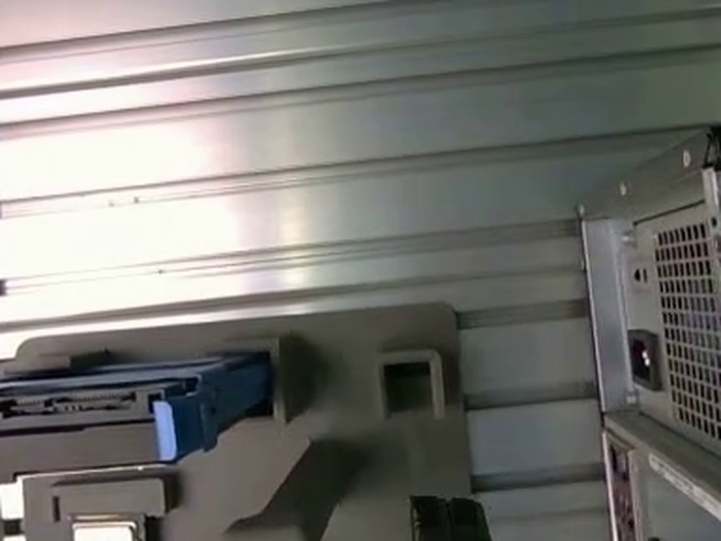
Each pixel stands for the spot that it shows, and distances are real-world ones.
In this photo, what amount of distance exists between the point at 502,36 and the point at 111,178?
20.9 cm

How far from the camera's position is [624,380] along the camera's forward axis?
341 mm

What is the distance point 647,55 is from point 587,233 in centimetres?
9.6

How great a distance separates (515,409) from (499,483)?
0.122 feet

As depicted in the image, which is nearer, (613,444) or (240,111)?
(613,444)

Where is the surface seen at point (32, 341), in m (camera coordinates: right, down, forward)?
(-0.162, 0.035, 0.375)

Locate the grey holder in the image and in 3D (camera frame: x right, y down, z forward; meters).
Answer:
(360, 407), at (0.000, 0.066, 0.361)

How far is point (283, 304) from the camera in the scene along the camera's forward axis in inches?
14.58

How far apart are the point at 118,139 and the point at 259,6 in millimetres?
98

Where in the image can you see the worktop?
[360, 72]

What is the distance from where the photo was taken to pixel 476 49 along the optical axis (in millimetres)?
365

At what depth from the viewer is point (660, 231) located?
281mm

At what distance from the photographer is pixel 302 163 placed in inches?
14.59

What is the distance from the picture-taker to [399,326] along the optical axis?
0.360 m

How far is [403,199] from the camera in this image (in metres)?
0.366

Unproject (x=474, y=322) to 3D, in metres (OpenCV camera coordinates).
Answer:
(0.056, 0.026, 0.362)

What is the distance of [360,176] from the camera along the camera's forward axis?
1.208 ft

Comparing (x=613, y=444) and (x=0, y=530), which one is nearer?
(x=613, y=444)

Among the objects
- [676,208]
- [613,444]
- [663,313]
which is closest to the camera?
[676,208]

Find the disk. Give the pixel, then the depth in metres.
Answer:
(81, 418), 0.218 metres
